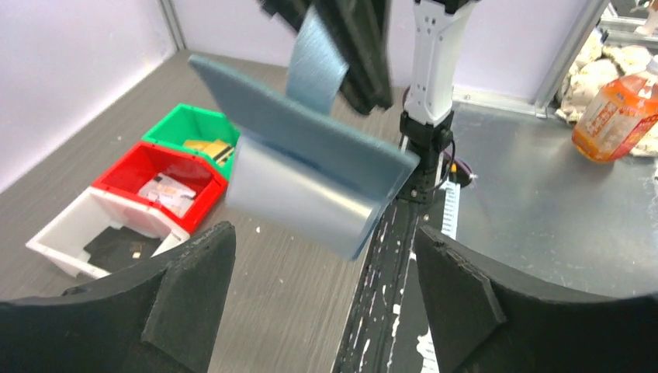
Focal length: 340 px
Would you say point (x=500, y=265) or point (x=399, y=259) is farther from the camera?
point (x=399, y=259)

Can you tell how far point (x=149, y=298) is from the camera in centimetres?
8

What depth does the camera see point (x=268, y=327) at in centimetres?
48

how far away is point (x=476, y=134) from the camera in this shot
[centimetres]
75

